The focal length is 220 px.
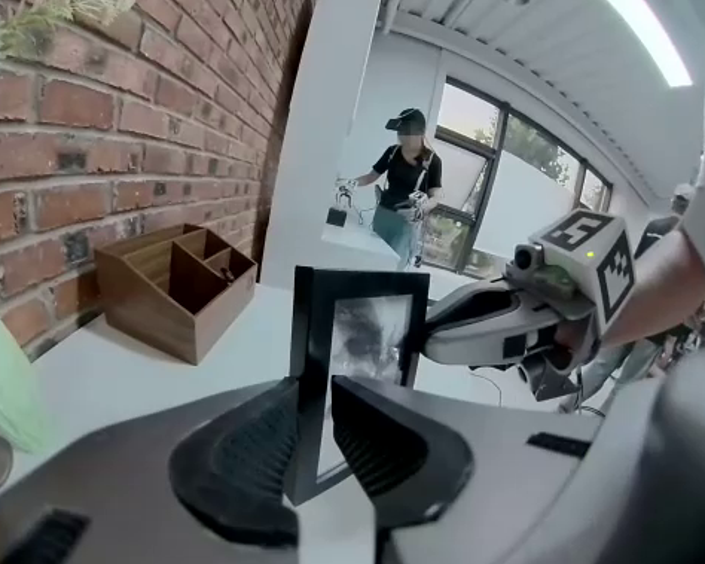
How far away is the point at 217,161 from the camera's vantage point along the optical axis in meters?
0.45

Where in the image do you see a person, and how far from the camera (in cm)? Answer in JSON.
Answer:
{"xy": [406, 182], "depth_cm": 138.8}

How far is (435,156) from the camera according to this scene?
4.359ft

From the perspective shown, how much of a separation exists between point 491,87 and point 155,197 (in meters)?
3.23

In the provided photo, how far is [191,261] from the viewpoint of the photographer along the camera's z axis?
0.27 meters

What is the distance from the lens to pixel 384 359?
13.8 centimetres

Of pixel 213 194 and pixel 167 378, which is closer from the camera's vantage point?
pixel 167 378

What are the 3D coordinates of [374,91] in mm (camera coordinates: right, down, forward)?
(271, -1773, 1717)

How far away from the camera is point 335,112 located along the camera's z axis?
28.69 inches

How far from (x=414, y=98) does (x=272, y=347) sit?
2470 mm

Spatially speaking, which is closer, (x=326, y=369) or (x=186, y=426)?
(x=186, y=426)

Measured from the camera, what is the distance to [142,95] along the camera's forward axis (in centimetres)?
16.8

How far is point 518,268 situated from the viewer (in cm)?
18.7

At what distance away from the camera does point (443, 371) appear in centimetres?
37.0

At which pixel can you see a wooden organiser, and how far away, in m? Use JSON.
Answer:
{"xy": [177, 289], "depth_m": 0.276}

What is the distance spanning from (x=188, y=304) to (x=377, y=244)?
93.5cm

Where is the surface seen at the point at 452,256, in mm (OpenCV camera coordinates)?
(1244, -297, 2720)

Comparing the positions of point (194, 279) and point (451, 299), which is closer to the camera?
point (451, 299)

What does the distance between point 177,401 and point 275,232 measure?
807 mm
